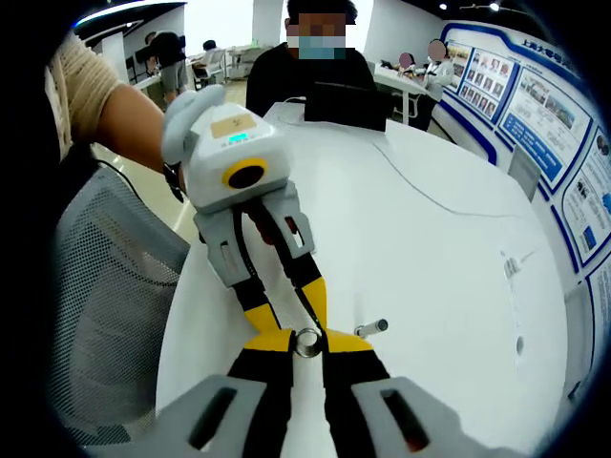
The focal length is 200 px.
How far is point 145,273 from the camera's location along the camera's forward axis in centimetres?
19.2

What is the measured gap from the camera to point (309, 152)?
0.375 metres

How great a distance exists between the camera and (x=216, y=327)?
18.8 centimetres

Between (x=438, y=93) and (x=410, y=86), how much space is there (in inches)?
18.66

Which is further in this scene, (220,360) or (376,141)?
(376,141)

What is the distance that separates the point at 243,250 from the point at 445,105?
12.681 feet

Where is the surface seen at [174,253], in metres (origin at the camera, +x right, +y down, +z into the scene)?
(-0.178, 0.023, 0.223)

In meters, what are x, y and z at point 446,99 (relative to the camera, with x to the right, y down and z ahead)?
(2.317, -2.308, 2.203)

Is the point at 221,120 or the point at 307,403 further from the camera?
the point at 307,403

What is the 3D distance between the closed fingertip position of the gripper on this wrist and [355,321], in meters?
0.103

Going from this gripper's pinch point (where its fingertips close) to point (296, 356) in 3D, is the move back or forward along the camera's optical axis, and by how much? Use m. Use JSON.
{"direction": "forward", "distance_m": 0.058}

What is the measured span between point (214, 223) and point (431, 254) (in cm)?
29.3

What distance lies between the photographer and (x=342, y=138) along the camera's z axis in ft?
1.385

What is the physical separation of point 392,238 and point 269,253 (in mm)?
175

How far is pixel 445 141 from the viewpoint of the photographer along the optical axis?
0.541 m

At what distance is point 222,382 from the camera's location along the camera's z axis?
1.95 inches

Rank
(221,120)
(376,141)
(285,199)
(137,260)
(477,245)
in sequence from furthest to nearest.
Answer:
(376,141) → (477,245) → (137,260) → (285,199) → (221,120)

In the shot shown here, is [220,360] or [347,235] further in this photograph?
[347,235]

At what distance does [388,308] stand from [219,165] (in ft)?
0.747

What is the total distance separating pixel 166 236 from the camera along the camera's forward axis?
8.19 inches

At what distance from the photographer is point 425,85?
4.533ft

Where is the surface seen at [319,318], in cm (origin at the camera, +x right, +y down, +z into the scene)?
(0.8, 6.7, 15.5)

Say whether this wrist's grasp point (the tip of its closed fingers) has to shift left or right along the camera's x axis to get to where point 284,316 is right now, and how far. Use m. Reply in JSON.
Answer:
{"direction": "left", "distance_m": 0.031}

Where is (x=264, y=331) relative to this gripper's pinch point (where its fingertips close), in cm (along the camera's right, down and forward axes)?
(-3.8, 1.1, 1.4)

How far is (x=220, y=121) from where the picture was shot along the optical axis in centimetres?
9.3

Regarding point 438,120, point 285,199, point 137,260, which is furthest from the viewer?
point 438,120

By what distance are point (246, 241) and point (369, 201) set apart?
20.0 cm
